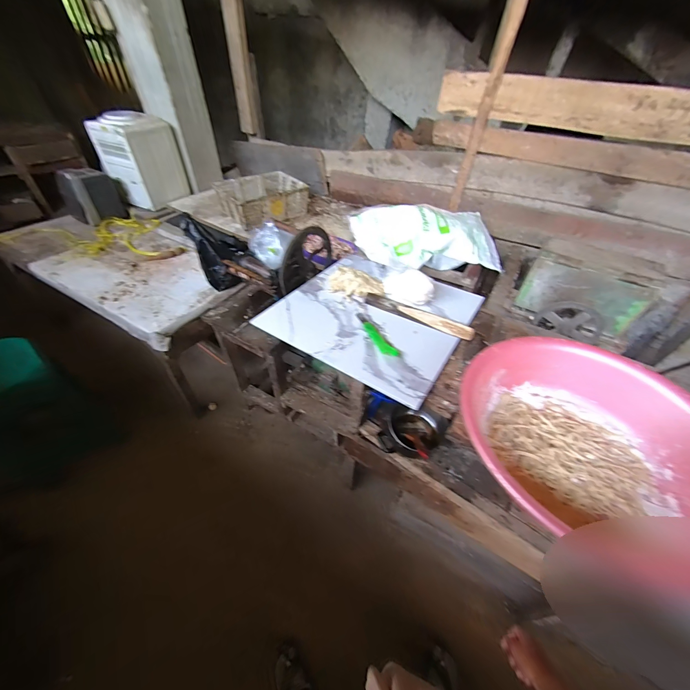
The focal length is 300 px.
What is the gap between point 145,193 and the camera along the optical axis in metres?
1.731

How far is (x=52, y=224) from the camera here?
62.08 inches

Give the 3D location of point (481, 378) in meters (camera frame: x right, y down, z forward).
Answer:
(0.267, 0.066, 0.579)

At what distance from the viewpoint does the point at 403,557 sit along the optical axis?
3.771 ft

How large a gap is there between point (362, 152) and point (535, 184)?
0.977m

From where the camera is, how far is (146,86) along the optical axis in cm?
163.3

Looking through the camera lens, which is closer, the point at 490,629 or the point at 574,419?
the point at 574,419

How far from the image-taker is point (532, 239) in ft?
5.354

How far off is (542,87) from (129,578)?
8.142 feet

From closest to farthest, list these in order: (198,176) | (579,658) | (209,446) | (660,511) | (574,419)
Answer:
1. (660,511)
2. (574,419)
3. (579,658)
4. (209,446)
5. (198,176)

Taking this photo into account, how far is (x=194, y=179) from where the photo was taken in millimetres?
1900

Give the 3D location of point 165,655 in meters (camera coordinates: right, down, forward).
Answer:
(-0.587, 1.016, 0.967)

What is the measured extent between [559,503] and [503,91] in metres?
1.702

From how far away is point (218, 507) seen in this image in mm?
1266

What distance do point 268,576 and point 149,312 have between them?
1.146 m

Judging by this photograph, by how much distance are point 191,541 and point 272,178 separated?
6.521 feet

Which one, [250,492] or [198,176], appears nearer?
[250,492]

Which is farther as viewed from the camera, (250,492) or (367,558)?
(250,492)

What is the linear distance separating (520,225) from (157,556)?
7.418ft

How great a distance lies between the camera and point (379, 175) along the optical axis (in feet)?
6.124

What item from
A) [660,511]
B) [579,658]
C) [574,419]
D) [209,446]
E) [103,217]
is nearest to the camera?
[660,511]

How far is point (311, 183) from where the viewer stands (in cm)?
208.5

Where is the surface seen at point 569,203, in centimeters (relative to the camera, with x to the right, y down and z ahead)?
(114.5, -72.0, 151.0)
